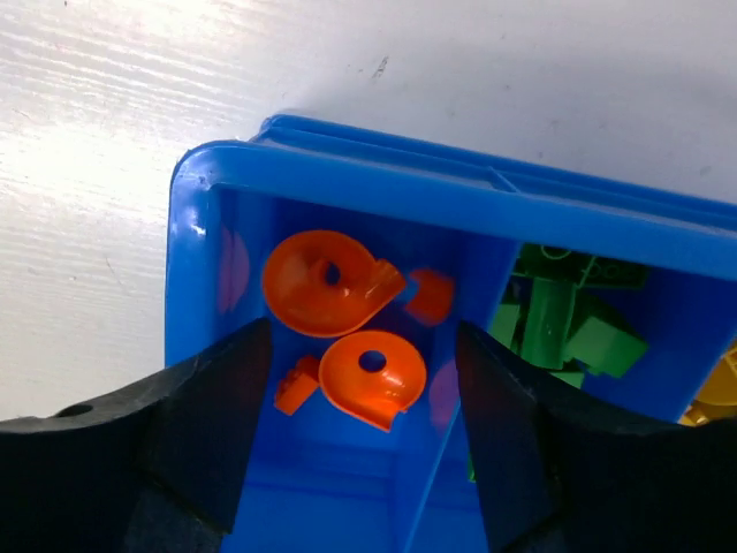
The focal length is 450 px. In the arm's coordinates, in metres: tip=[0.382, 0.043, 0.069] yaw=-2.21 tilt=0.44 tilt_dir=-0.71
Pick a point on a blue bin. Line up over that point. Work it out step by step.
Blue bin: at (336, 484)
Spot straight below the gripper: (362, 296)
Error right in the image ≈ -0.016 m
Error up in the image ≈ -0.124 m
Image right, in the arm's axes = (cos(yaw), sin(yaw)) = (cos(-2.21), sin(-2.21)) = (-0.597, -0.803)
Image up, in the arm's axes = (-sin(yaw), cos(yaw)) = (0.803, -0.597)
Move = error right × image right + error up × image up = -0.016 × (-0.597, -0.803) + (-0.124) × (0.803, -0.597) = (-0.090, 0.087) m
New position = tip + move = (0.382, 0.043) + (-0.090, 0.087) = (0.292, 0.130) m
Length of the move = √((-0.090)² + 0.087²) = 0.125 m
Lined up before the move (within 0.02 m)? 0.125 ≥ 0.02, so no
